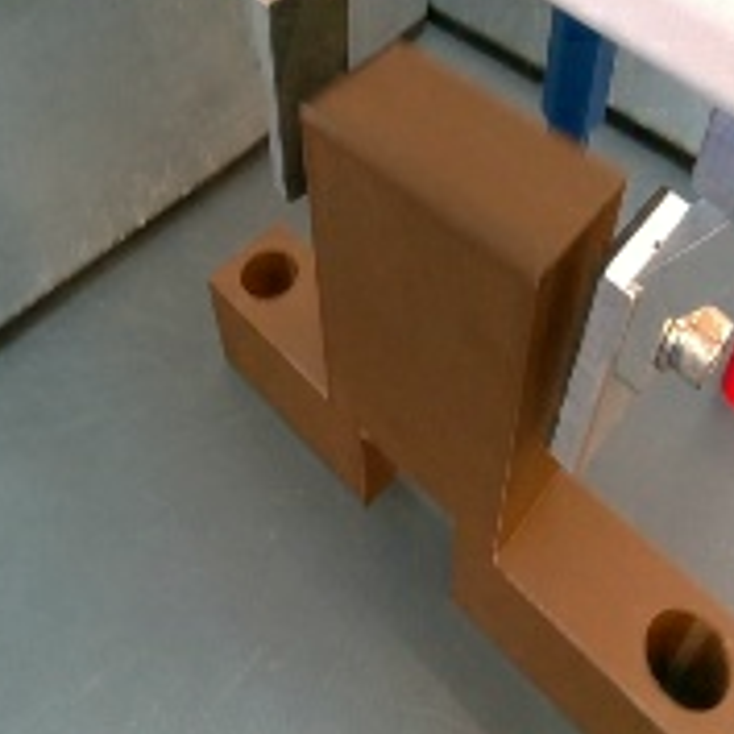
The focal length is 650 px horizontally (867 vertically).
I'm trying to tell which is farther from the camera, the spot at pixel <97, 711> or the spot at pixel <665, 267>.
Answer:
the spot at pixel <97, 711>
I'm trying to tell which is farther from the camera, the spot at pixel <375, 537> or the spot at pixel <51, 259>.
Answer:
the spot at pixel <51, 259>
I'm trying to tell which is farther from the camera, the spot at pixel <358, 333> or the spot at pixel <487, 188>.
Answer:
the spot at pixel <358, 333>
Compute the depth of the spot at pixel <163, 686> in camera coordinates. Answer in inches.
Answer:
7.0 inches
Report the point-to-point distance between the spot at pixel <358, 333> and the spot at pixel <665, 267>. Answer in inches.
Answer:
3.0 inches
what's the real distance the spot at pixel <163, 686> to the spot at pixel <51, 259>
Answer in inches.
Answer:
5.5 inches
